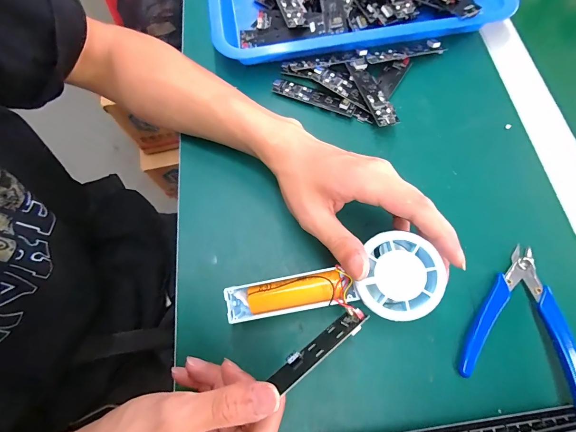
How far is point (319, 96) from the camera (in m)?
0.322
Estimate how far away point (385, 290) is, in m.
0.202
